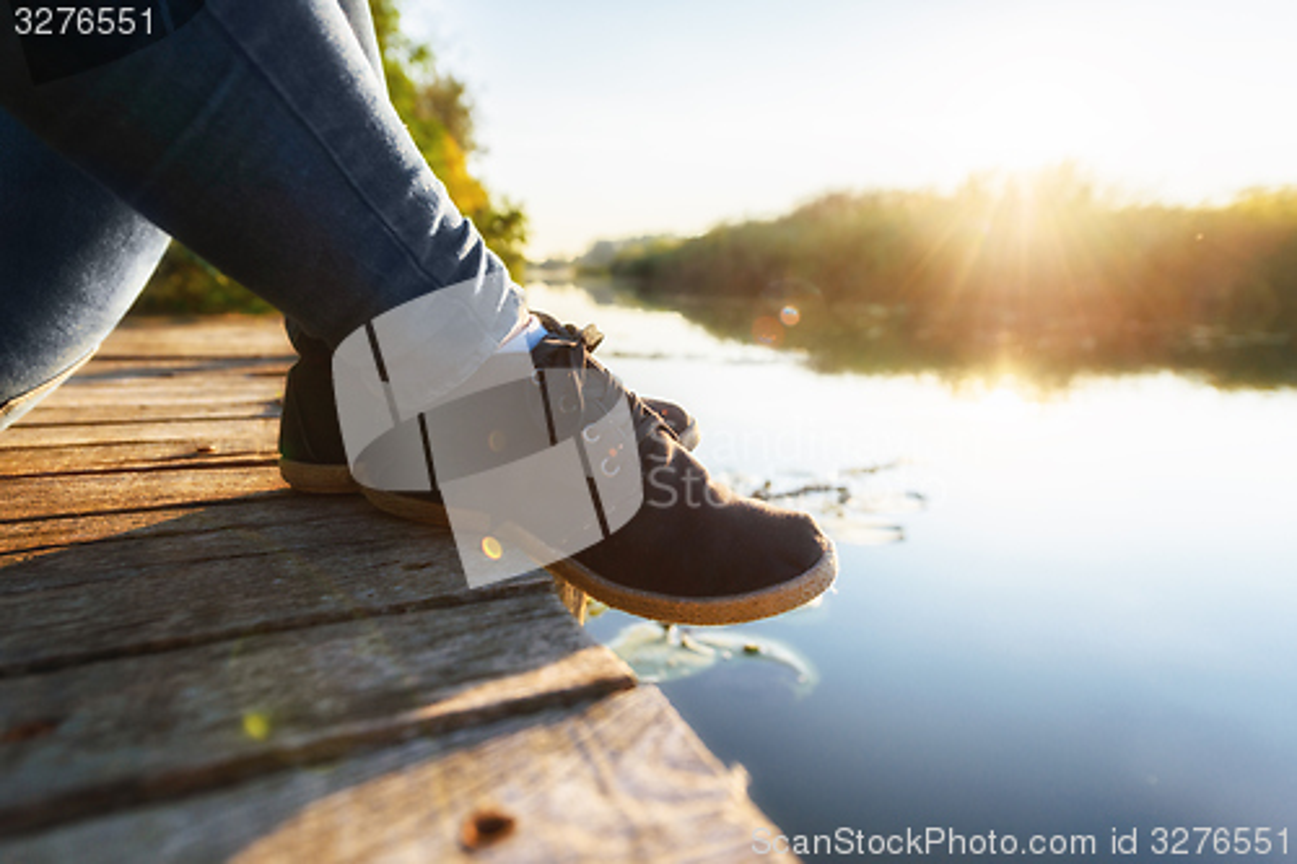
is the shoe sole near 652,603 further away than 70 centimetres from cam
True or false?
False
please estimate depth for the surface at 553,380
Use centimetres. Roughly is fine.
45 centimetres
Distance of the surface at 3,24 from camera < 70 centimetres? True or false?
True
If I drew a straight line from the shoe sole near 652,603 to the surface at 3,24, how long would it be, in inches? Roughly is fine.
15 inches
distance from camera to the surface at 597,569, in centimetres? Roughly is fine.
45 centimetres
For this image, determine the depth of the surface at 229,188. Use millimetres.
346 millimetres
